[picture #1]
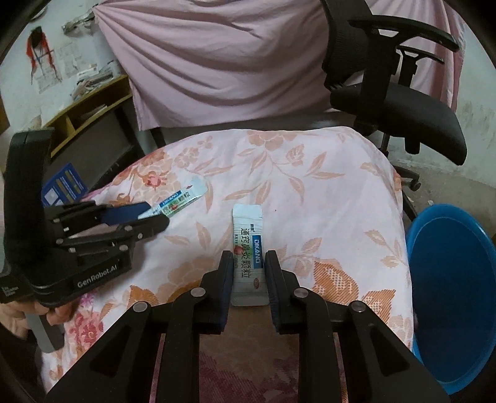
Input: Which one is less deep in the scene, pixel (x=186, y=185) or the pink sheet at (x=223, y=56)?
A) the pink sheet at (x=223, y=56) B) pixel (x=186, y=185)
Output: B)
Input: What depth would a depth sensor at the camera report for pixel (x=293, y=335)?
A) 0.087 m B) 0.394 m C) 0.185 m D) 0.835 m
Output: A)
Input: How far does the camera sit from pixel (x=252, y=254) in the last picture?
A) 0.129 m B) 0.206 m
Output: A)
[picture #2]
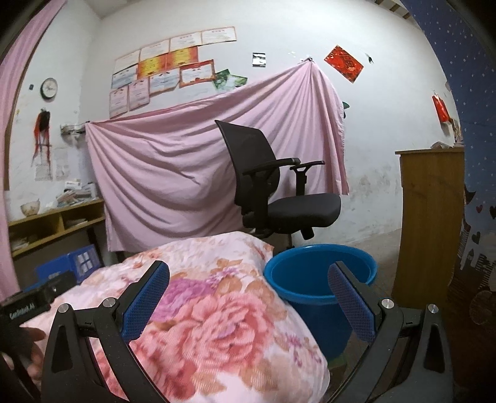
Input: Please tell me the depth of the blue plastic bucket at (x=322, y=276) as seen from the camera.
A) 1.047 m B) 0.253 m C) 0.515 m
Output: C)
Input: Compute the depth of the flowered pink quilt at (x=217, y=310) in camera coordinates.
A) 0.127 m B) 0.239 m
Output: B)
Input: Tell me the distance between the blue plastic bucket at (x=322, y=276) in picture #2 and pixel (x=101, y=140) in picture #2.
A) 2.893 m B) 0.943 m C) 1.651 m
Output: C)
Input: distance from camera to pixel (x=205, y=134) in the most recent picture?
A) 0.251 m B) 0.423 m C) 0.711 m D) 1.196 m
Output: D)
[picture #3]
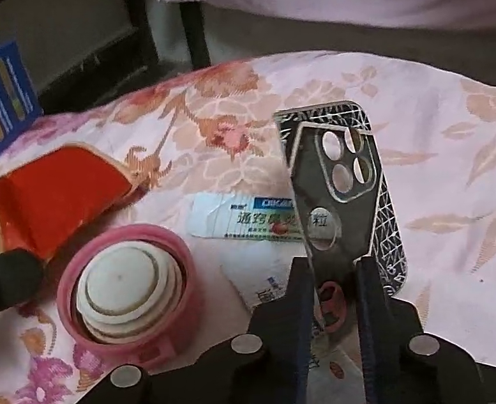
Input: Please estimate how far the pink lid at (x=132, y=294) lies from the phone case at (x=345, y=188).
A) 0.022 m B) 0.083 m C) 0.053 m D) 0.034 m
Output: B)
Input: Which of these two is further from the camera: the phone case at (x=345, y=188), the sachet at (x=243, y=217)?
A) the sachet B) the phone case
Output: A)
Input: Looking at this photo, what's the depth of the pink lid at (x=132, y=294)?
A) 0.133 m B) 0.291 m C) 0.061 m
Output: A)
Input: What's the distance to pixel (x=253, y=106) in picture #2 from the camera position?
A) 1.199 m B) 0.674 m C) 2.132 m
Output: A)
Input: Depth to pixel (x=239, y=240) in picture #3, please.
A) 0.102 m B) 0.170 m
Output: B)
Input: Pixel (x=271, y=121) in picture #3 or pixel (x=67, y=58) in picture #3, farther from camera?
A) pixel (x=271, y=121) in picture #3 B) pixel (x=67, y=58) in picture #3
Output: B)
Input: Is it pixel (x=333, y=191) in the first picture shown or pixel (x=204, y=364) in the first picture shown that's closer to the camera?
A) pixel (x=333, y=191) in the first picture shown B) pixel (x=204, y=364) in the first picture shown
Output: B)
